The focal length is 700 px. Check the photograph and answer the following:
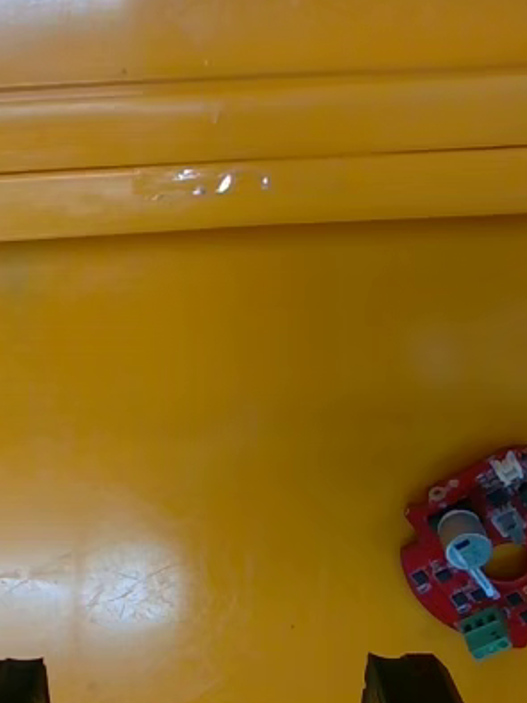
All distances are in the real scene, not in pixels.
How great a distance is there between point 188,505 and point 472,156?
0.523ft

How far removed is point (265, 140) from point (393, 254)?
3.54 inches

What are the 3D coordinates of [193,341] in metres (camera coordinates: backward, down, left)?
(-0.240, -0.003, 0.024)

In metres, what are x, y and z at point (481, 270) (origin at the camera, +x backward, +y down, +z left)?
(-0.242, -0.027, -0.073)

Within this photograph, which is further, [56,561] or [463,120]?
[56,561]

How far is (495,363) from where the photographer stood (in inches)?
10.00

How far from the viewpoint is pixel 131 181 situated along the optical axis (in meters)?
0.158

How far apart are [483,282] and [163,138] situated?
0.434ft

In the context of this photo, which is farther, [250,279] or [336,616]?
[336,616]

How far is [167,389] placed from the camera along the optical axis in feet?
0.803

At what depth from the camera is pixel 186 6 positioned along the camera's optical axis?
0.206m

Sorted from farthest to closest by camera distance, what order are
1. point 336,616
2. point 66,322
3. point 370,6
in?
1. point 336,616
2. point 66,322
3. point 370,6

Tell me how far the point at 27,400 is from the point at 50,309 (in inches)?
1.36

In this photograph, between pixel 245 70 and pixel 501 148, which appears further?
pixel 245 70

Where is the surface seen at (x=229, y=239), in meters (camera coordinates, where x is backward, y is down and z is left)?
(-0.230, -0.037, 0.011)

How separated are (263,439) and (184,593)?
2.85 inches

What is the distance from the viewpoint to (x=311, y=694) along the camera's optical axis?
29.7 centimetres

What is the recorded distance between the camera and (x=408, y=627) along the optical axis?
0.949ft

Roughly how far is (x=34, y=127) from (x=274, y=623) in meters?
0.212

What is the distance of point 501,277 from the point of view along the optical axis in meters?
0.244

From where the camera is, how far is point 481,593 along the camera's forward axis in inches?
11.03

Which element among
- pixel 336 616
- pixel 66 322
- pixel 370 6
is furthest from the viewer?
pixel 336 616

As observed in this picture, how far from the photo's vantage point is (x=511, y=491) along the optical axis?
259mm
